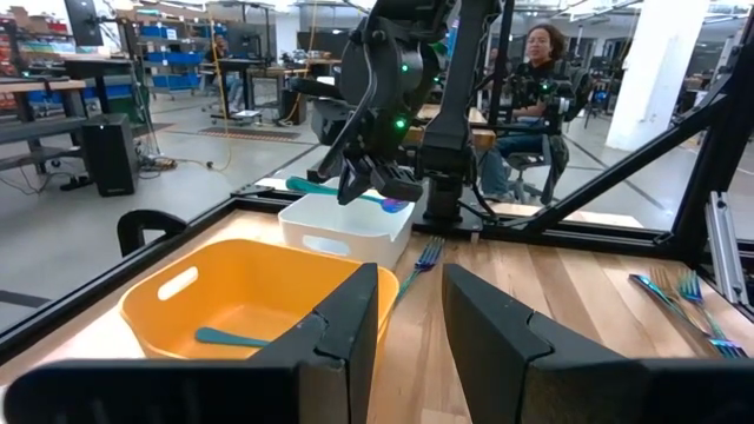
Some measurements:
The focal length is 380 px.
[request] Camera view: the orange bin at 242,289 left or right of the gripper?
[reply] Should be left.
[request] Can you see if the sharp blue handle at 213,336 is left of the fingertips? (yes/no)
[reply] Yes.
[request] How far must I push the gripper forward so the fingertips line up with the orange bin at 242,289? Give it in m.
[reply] Roughly 0.260 m ahead of the tips.
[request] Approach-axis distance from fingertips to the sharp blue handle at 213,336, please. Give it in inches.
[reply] Close to 8.2 in.
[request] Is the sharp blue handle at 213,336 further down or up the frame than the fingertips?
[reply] The sharp blue handle at 213,336 is further down in the frame.
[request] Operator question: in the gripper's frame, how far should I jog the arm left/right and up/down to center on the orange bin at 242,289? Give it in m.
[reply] You'd move 0.159 m to the left and 0.159 m down.
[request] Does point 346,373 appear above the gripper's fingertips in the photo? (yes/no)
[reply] No.
